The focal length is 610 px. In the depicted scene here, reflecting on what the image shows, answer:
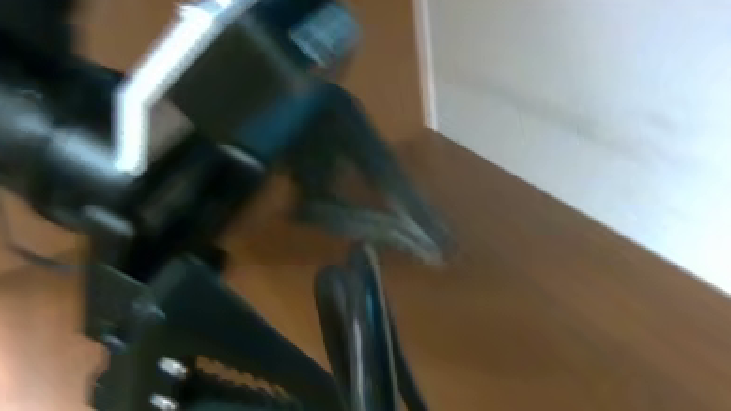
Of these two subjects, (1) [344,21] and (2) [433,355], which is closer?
(1) [344,21]

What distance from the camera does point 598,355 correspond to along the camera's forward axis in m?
0.618

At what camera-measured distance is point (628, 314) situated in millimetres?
665

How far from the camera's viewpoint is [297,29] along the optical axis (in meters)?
0.159

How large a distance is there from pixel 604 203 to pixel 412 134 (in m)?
0.452

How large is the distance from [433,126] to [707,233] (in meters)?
0.600

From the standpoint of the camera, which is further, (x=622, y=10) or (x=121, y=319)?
(x=622, y=10)

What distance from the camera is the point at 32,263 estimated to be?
0.943 metres

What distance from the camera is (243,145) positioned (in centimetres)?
20.8

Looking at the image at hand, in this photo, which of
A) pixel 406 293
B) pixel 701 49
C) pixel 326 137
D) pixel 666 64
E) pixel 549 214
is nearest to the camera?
pixel 326 137

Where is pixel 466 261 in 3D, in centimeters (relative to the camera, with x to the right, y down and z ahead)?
(13.4, 7.5, 79.4)

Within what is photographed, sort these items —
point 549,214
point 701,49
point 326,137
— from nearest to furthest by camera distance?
point 326,137 < point 701,49 < point 549,214

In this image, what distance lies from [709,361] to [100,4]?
0.865 meters

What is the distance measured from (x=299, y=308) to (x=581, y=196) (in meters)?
0.421

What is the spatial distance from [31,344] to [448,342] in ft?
1.708

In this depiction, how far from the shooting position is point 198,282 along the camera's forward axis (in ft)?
0.545

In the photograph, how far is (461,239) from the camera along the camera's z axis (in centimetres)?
84.2

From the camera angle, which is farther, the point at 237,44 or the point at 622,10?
the point at 622,10

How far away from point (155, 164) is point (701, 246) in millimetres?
668

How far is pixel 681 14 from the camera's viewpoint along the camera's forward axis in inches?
24.44

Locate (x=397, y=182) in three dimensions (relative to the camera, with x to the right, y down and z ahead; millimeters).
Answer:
(14, -9, 252)

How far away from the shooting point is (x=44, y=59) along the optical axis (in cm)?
21.1

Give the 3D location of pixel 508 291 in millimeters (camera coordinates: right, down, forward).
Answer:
(174, 105, 728)
